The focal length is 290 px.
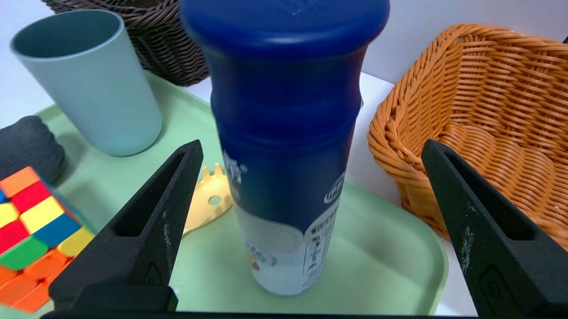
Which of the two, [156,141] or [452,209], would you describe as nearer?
[452,209]

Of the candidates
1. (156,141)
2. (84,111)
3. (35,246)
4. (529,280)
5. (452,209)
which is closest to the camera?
(529,280)

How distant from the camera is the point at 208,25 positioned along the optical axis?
63mm

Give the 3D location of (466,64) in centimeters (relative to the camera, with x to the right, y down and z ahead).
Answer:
(16.2, -8.9, 25.8)

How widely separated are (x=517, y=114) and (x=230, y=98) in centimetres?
29.0

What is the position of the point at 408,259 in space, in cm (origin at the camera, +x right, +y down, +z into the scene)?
(9.2, 7.3, 21.8)

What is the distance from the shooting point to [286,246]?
124mm

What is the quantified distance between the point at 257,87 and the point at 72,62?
0.599ft

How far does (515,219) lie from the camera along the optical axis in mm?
83

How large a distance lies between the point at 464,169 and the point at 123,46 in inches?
8.88

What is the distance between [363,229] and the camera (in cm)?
23.5

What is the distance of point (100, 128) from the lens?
23.4cm

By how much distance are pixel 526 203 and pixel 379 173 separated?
0.115 metres

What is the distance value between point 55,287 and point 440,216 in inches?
7.95

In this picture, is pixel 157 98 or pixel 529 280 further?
pixel 157 98

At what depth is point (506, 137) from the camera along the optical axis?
27.1cm

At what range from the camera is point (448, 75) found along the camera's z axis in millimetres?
257

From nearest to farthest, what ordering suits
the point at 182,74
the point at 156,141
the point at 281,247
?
the point at 281,247 < the point at 156,141 < the point at 182,74

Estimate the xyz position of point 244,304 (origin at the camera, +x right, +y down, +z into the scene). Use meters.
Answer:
(-0.028, 0.095, 0.193)

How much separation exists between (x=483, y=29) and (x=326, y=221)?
239 mm

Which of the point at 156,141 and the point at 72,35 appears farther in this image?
the point at 156,141

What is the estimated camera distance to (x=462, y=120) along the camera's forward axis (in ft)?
0.943

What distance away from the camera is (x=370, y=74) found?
36.1 centimetres
